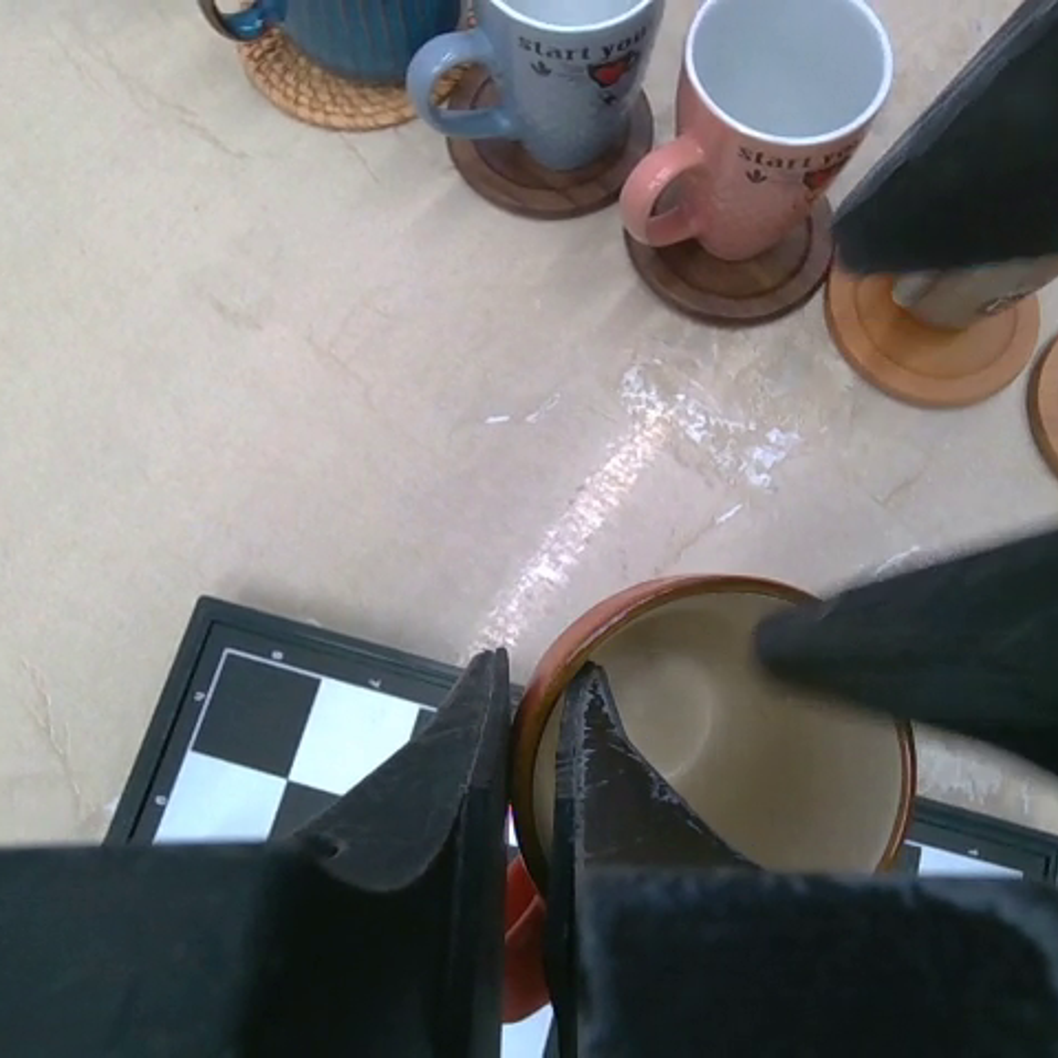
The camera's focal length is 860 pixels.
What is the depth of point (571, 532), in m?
0.34
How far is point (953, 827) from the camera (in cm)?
29.5
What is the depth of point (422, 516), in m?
0.33
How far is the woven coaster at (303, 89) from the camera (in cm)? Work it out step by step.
True size ≈ 7.7 cm
Edges: (242, 54), (397, 122)
Apparent size = sqrt((397 - 242)^2 + (122 - 54)^2) = 169 px
Depth = focal length * true size / apparent size = 860 * 7.7 / 169 = 39.2 cm
